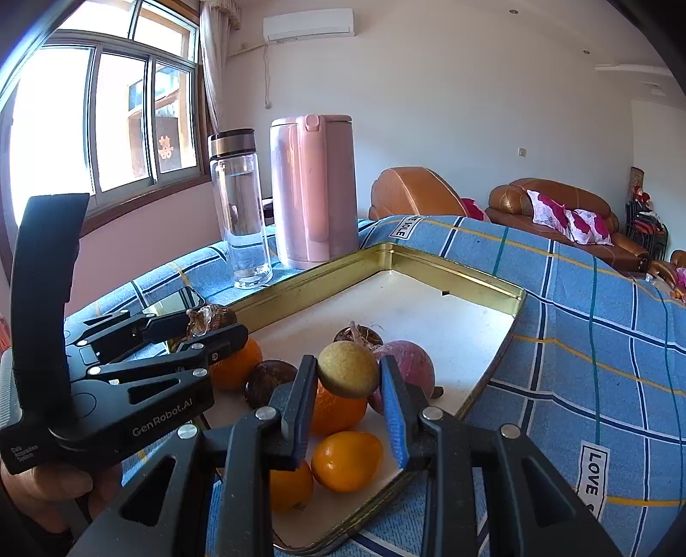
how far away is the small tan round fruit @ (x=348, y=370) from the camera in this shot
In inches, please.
4
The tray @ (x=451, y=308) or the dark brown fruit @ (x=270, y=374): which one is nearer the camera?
dark brown fruit
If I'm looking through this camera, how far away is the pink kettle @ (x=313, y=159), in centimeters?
26
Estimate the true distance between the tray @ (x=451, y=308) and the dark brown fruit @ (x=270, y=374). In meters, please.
0.20
